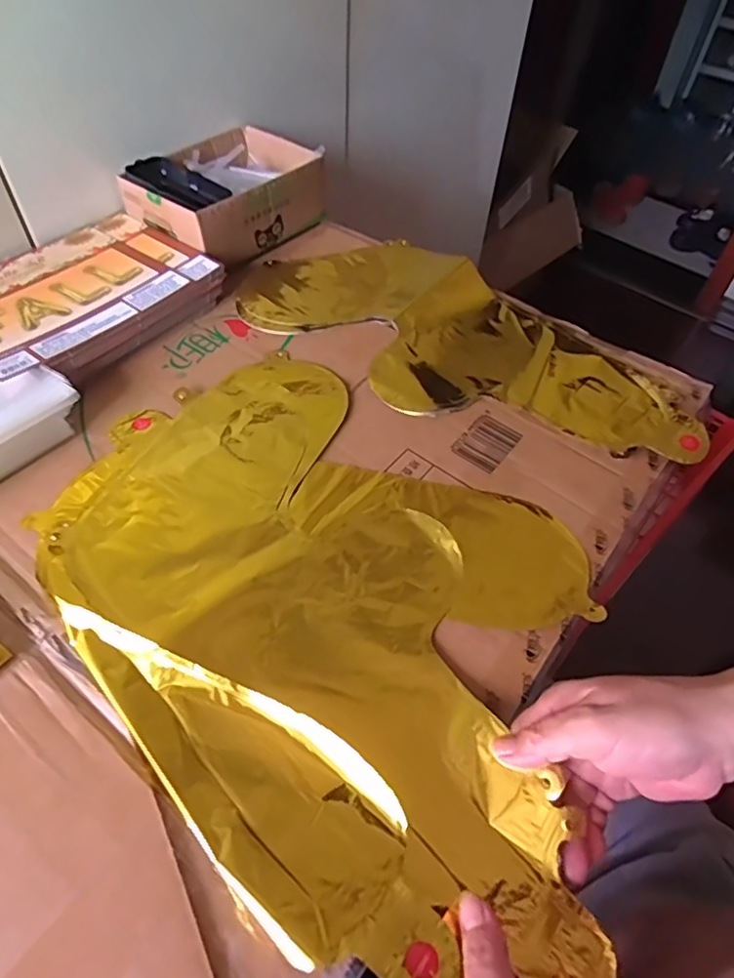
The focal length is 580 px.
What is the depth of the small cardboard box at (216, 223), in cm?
62.8
